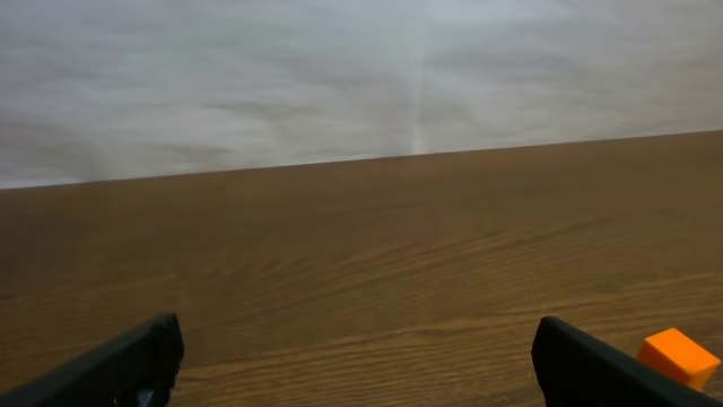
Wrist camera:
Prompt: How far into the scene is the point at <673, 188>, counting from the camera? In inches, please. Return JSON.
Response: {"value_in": 22.5}

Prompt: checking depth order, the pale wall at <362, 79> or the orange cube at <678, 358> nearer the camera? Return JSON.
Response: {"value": "orange cube"}

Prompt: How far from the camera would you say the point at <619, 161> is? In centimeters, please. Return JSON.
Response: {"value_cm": 66.3}

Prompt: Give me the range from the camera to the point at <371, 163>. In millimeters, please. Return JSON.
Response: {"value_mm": 651}

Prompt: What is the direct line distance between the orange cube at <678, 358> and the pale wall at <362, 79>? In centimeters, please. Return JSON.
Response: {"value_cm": 51.5}

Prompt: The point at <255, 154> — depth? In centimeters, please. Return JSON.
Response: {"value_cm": 62.4}

